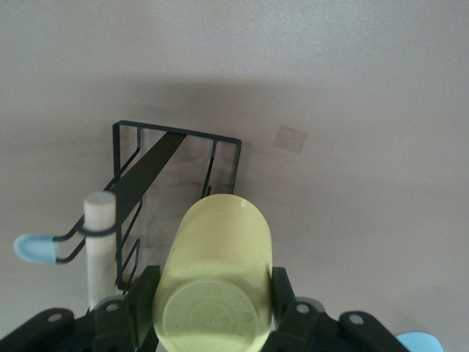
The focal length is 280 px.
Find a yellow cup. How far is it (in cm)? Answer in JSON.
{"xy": [216, 282], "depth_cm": 12.6}
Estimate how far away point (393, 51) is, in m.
0.251
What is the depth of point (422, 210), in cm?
31.2
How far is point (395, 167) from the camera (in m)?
0.294
